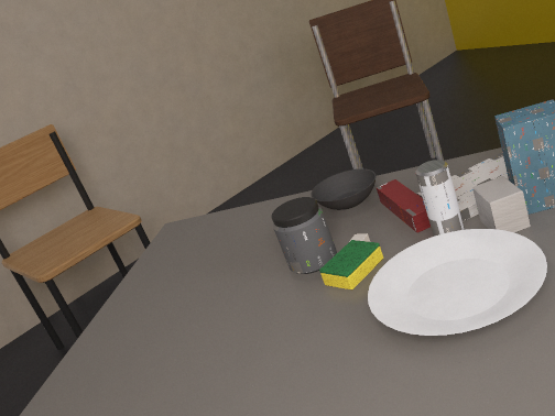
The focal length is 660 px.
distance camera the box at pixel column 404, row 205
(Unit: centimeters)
116.5

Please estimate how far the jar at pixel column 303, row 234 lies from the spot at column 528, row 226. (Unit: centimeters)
36.8

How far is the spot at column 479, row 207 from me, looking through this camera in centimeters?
106.7

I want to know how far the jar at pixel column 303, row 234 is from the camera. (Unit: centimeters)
110.3

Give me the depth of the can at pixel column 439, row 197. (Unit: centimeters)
102.6

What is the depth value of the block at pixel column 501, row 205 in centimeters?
100.1

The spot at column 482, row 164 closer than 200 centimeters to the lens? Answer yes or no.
yes

